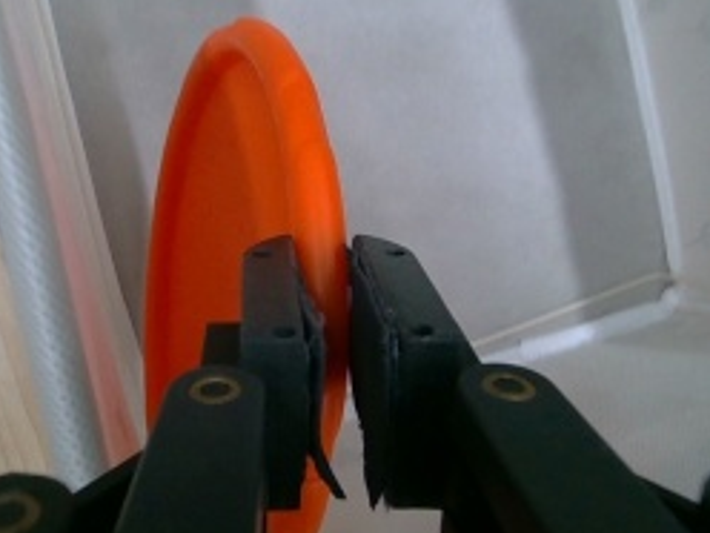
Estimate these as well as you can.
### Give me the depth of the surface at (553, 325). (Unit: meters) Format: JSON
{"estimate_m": 0.320}

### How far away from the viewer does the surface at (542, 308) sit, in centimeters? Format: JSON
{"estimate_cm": 31.8}

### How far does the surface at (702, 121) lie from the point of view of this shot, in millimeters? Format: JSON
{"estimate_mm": 308}

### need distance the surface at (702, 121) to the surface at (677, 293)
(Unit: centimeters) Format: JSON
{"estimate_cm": 8.6}

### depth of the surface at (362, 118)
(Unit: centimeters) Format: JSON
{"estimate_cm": 28.3}

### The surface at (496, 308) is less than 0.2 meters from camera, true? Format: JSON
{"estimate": false}

